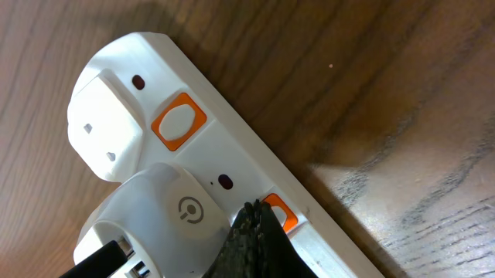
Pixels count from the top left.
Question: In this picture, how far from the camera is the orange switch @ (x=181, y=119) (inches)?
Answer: 4.0 in.

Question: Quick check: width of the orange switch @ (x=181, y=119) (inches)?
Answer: 0.6 in.

